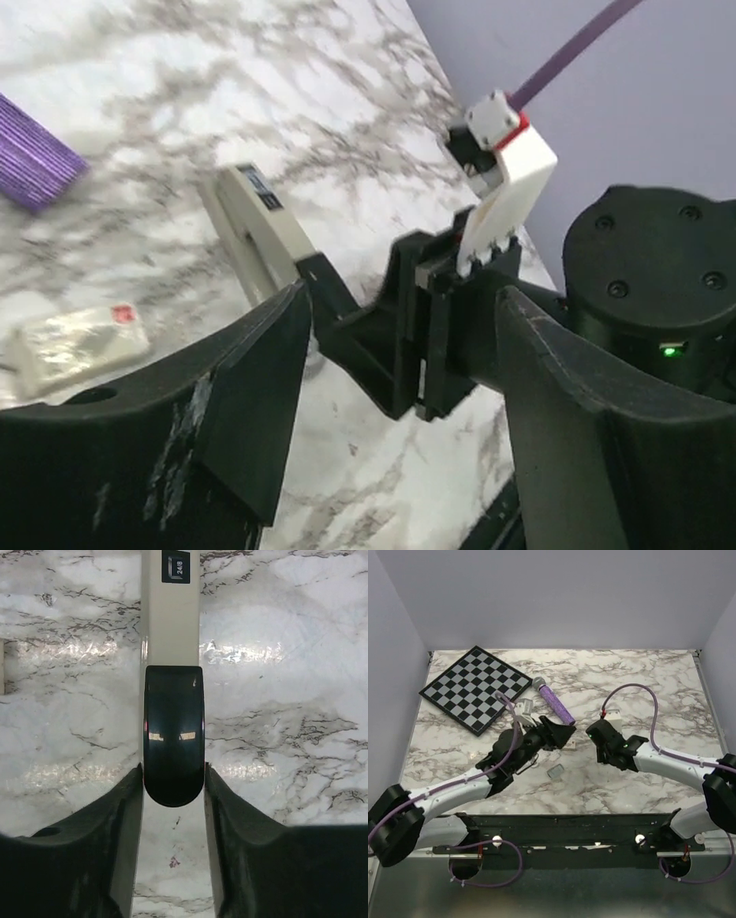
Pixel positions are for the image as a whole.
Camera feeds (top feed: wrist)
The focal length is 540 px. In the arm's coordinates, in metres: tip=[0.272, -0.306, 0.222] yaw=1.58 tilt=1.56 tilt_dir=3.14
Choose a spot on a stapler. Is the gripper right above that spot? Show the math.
Stapler: at (254, 233)
Spot straight below the gripper: (112, 455)
Offset right in the image: about 0.029 m
Offset up in the image: about 0.140 m
Image right, in the arm's axes = (cos(yaw), sin(yaw)) = (cos(1.58), sin(1.58)) = (-0.009, 1.000)
Image up, in the arm's axes = (-sin(yaw), cos(yaw)) = (-1.000, -0.009)
Move = offset right * image right + offset up * image up = 0.029 * (-0.009, 1.000) + 0.140 * (-1.000, -0.009) = (-0.140, 0.028) m
Goal = tip + move = (0.272, -0.306) + (-0.140, 0.028) = (0.132, -0.278) m
Length of the move = sqrt((-0.140)^2 + 0.028^2) = 0.143 m
Lined up (within 0.02 m)? 0.143 >= 0.02, so no
